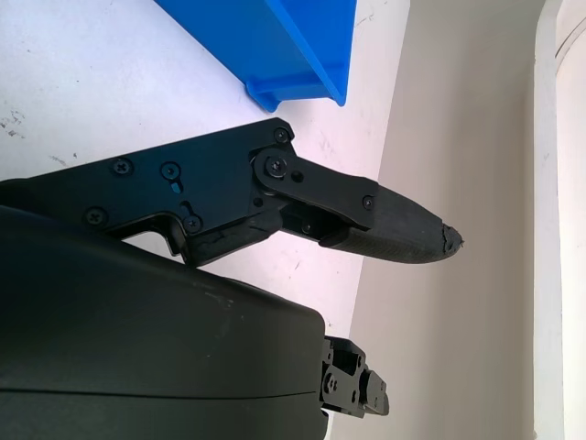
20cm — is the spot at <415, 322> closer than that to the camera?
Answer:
no
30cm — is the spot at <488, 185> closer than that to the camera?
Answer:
no
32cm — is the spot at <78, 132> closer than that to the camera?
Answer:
yes
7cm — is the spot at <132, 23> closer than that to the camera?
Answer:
no
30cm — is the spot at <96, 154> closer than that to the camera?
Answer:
yes
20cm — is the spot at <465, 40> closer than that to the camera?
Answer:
no
